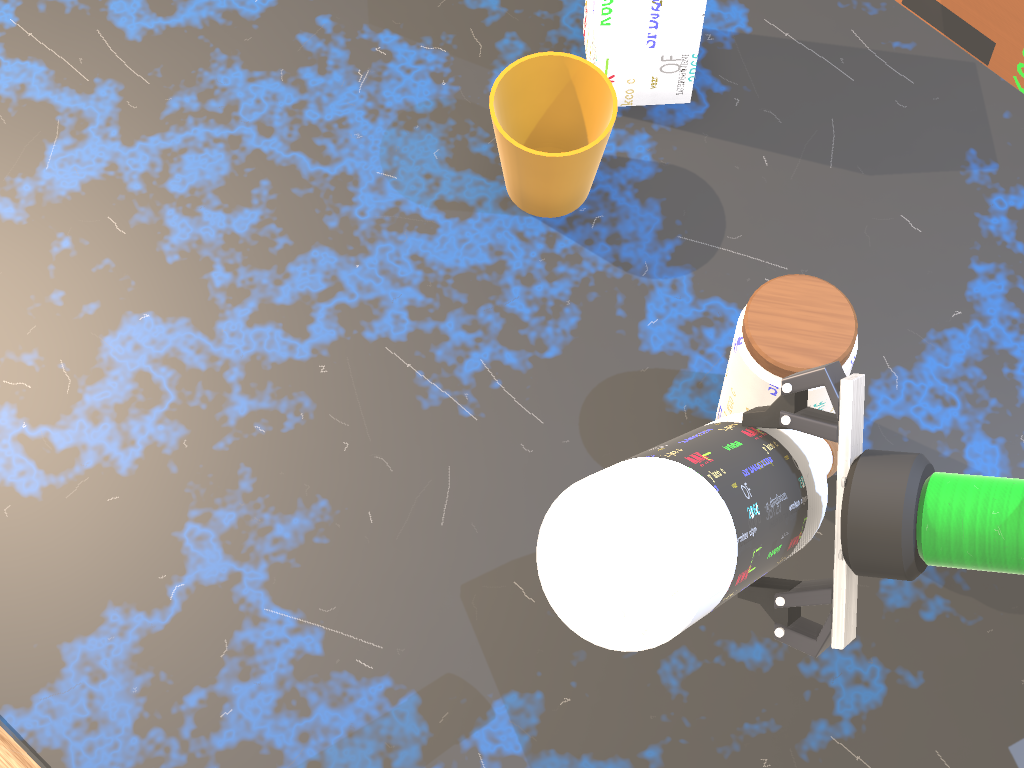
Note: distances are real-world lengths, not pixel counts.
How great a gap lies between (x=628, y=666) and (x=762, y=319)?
0.24m

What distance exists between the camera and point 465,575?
1399 mm

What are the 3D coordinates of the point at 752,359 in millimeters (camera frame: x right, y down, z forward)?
(149, -15, 1333)

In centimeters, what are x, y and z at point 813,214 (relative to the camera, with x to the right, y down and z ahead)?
(21.5, -12.1, 153.8)

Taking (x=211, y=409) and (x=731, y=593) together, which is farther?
(x=211, y=409)

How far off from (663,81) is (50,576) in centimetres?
55.7

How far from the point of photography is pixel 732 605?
139.3cm

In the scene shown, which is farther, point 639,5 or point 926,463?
point 639,5

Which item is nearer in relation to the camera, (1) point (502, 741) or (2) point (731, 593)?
(2) point (731, 593)

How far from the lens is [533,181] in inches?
58.33

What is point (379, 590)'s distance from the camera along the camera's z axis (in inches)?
54.81

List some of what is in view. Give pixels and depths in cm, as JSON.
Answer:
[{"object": "bottle", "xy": [680, 529], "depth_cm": 88.1}]

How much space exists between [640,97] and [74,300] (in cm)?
43.1

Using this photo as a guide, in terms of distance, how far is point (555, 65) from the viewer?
1.49 meters

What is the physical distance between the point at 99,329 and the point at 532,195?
1.026 ft

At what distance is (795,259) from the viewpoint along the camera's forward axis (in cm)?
152.0

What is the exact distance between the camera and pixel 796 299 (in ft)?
4.38

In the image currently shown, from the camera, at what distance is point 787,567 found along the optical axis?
1.41m
